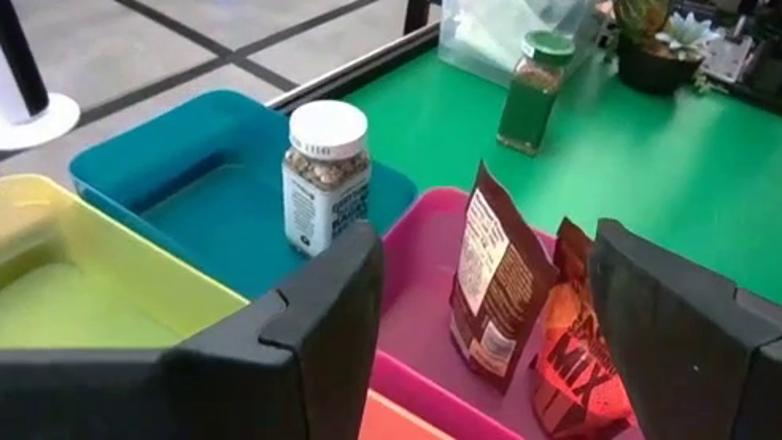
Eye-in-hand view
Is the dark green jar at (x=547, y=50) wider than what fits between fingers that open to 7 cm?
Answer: No.
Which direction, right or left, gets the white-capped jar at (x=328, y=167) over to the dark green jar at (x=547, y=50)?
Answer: Right.
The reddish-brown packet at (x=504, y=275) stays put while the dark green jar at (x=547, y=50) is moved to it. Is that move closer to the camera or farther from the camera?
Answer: Closer.
